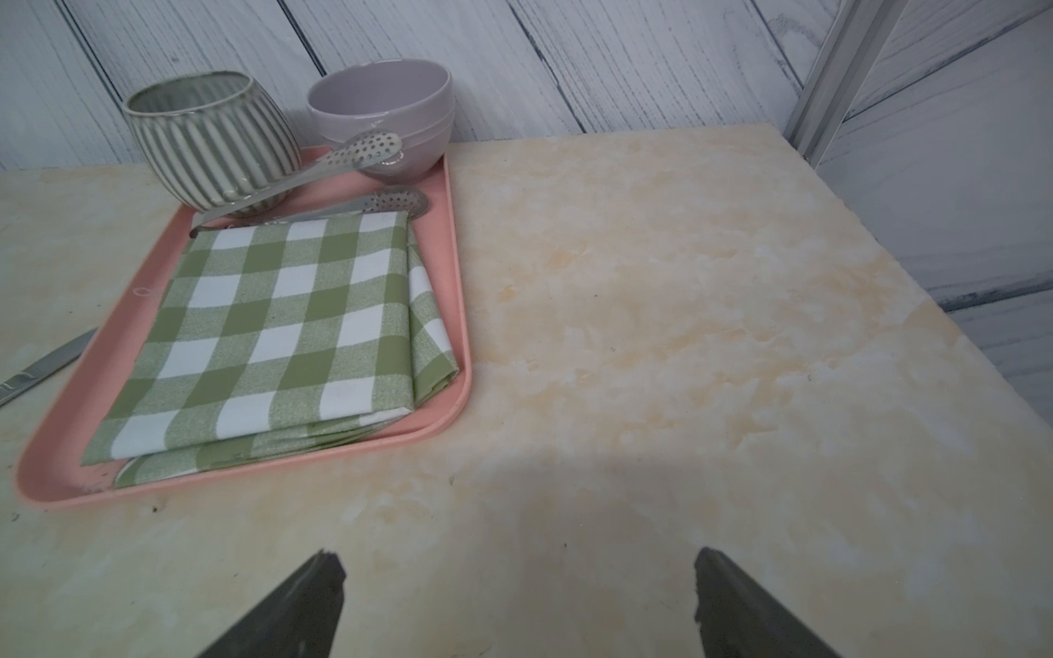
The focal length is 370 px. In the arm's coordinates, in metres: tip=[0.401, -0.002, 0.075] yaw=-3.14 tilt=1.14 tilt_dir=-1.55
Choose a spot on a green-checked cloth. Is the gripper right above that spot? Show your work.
Green-checked cloth: at (298, 346)
Where the gripper would land: (528, 596)
Offset right in the image ~ -0.125 m
Offset up in the image ~ 0.105 m
Image right, in the arm's axes = (cos(yaw), sin(yaw)) = (cos(-3.14), sin(-3.14)) = (-1.000, -0.002)
Image up, in the arm's axes = (-sin(yaw), cos(yaw)) = (0.002, -1.000)
Move = offset right * image right + offset up * image up = -0.125 * (-1.000, -0.002) + 0.105 * (0.002, -1.000) = (0.125, -0.105) m
Target = tip + move = (0.401, -0.002) + (0.125, -0.105) = (0.526, -0.107) m
Distance to move = sqrt(0.125**2 + (-0.105)**2) = 0.163 m
Lined up (within 0.02 m)? 0.163 >= 0.02, so no
